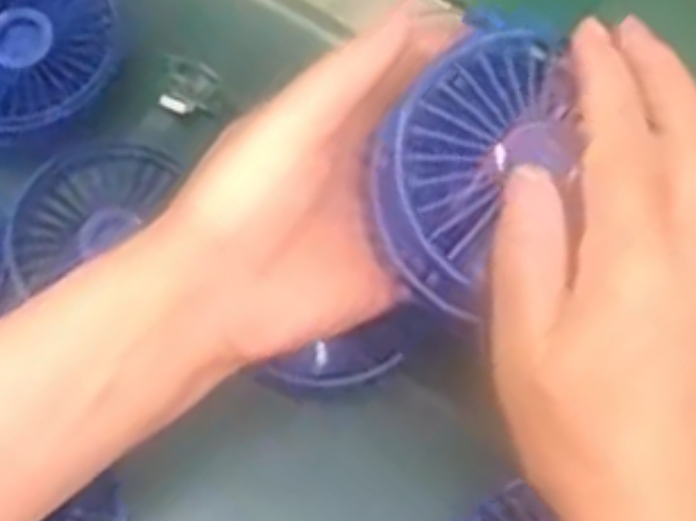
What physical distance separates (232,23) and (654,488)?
0.888ft

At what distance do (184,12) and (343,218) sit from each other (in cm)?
17.3

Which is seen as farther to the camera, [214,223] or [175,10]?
[175,10]

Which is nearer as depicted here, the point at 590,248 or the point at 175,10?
the point at 590,248

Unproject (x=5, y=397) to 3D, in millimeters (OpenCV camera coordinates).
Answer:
(-110, 44, 406)

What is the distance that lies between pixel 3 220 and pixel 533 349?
235 millimetres

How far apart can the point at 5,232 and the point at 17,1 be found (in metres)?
0.101

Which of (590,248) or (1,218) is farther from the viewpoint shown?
(1,218)

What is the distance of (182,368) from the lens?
1.360 ft

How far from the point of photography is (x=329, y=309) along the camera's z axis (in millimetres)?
430

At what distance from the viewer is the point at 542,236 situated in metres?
0.395

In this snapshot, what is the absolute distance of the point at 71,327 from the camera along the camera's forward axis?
407mm

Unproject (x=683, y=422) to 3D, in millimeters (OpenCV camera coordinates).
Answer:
(96, 47, 398)

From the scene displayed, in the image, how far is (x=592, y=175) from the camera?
0.396 metres

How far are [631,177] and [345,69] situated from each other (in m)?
0.092

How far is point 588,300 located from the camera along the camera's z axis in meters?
0.395

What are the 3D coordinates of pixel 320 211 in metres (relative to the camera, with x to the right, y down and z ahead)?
(-0.009, -0.016, 0.419)

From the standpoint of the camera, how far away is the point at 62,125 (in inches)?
20.68

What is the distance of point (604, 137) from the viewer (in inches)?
15.63

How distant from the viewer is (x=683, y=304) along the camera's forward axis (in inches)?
15.71

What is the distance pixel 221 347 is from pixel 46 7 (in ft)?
0.662
